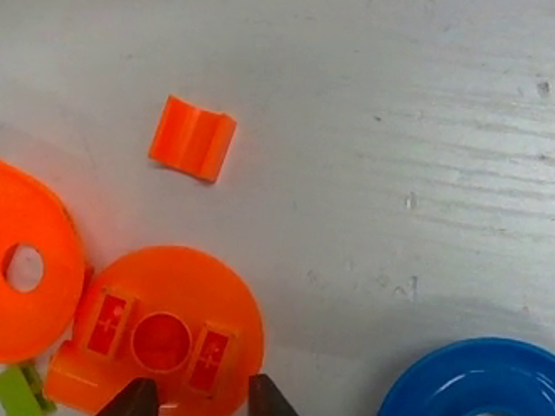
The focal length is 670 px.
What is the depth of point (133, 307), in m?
0.16
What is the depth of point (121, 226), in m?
0.17
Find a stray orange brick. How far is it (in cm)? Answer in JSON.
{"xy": [194, 138], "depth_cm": 16.1}
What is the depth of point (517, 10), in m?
0.14
